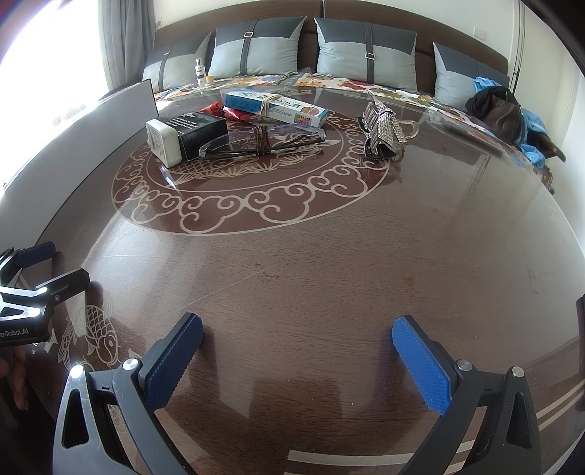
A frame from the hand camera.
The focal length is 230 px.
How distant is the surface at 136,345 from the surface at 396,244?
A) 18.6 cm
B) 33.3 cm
A) 18.6 cm
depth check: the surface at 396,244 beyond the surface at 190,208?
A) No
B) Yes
A) No
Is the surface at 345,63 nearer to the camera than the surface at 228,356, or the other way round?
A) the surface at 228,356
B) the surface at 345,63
A) the surface at 228,356
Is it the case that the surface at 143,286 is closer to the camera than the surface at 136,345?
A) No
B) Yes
A) No
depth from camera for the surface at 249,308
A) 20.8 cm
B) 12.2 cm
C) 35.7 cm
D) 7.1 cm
B) 12.2 cm
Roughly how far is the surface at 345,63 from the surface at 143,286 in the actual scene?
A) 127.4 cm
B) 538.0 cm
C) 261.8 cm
A) 127.4 cm
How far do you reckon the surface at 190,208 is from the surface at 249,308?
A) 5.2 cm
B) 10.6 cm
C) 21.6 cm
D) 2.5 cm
B) 10.6 cm
